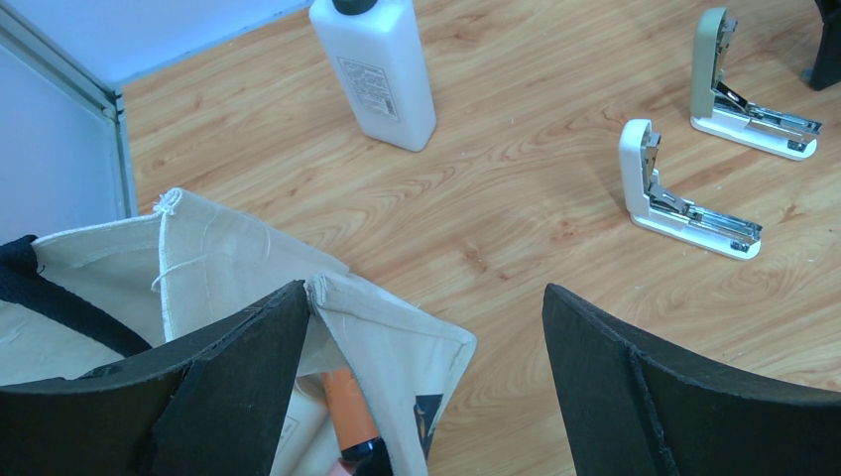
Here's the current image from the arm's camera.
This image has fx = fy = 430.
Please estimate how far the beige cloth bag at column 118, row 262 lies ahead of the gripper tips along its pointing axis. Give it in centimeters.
2.4 centimeters
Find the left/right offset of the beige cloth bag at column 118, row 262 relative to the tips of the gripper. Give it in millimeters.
128 millimeters left
